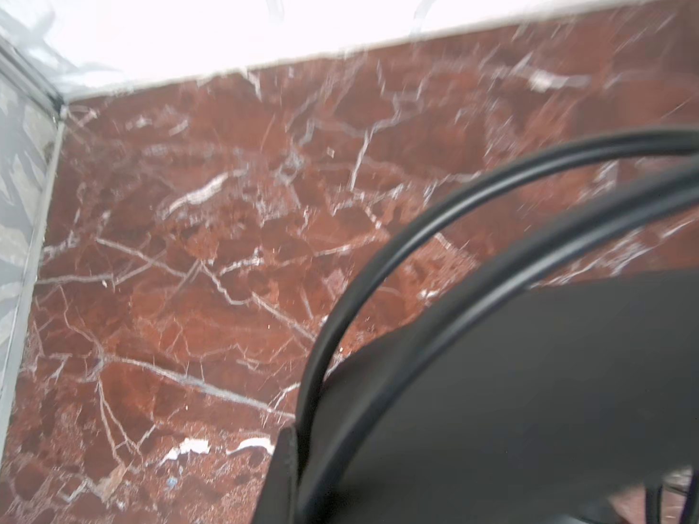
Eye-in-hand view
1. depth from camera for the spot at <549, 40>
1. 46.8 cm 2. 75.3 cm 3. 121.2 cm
1. 46.8 cm
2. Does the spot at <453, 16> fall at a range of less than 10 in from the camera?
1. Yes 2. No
2. No
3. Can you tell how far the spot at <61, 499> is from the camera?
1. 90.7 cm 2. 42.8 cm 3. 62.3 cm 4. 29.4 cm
4. 29.4 cm
